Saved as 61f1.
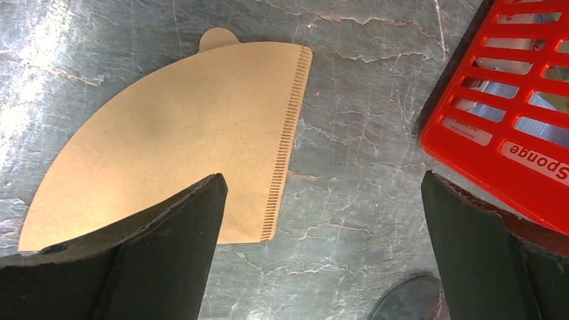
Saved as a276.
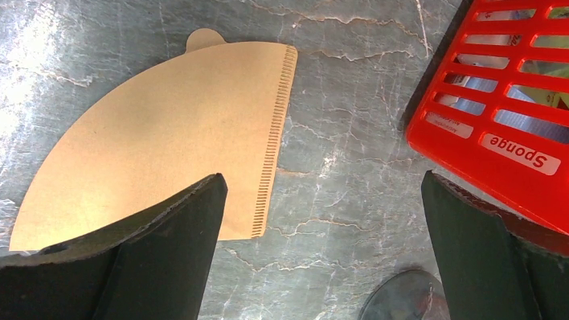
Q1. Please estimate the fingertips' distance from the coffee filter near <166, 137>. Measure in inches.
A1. 3.2 in

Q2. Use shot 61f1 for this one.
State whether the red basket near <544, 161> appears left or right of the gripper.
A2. right

